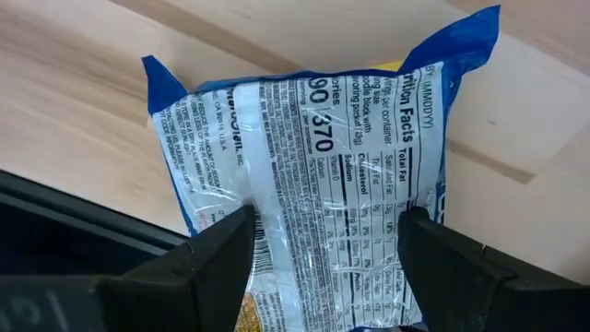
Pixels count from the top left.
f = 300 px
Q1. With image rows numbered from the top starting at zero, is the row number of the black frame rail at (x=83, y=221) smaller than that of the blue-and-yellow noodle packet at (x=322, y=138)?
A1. no

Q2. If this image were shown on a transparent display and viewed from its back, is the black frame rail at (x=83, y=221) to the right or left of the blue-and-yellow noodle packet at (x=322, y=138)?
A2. right

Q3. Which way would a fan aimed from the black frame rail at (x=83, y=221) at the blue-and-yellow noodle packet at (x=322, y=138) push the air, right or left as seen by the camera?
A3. right

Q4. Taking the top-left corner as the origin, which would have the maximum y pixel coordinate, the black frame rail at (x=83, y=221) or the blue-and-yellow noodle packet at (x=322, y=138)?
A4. the black frame rail

